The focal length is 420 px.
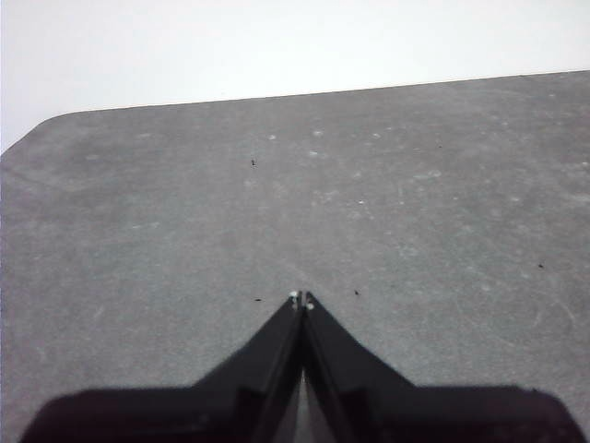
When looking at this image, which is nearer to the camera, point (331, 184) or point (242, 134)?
point (331, 184)

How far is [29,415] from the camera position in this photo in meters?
0.24

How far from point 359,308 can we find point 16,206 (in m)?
0.40

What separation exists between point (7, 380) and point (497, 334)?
1.036ft

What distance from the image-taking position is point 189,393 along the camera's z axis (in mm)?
57

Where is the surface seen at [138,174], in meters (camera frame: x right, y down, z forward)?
(-0.199, -0.057, 0.512)

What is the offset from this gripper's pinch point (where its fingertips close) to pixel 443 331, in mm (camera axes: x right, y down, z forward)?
(95, 46, 148)

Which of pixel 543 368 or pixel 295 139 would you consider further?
pixel 295 139

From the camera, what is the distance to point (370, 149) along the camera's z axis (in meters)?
0.54

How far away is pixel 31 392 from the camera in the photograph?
0.26m

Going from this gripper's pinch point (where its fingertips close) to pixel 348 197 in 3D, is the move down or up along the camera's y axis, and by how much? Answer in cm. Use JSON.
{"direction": "up", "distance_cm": 5.3}

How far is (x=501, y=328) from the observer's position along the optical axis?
0.919ft

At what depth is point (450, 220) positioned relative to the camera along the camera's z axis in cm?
39.3

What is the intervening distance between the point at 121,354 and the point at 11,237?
219 mm

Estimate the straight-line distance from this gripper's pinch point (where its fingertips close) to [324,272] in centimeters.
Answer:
20.7

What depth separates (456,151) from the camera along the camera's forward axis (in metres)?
0.52

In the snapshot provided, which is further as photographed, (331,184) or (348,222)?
(331,184)

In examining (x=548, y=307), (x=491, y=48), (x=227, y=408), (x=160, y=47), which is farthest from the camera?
(x=491, y=48)

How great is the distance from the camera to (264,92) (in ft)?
2.49

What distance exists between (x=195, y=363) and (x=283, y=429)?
187 mm

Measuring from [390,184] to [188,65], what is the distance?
1.481ft

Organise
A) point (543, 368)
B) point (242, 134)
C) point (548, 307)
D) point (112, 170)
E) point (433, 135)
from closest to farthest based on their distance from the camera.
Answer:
point (543, 368) → point (548, 307) → point (112, 170) → point (433, 135) → point (242, 134)

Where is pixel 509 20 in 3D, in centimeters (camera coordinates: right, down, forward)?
(36.2, -35.2, 73.4)

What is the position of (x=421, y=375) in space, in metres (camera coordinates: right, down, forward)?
(0.072, 0.092, 0.253)

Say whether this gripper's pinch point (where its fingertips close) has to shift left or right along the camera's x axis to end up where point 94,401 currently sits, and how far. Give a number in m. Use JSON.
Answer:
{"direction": "left", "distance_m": 0.027}

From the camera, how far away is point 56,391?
0.26 meters

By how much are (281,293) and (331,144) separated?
0.30 m
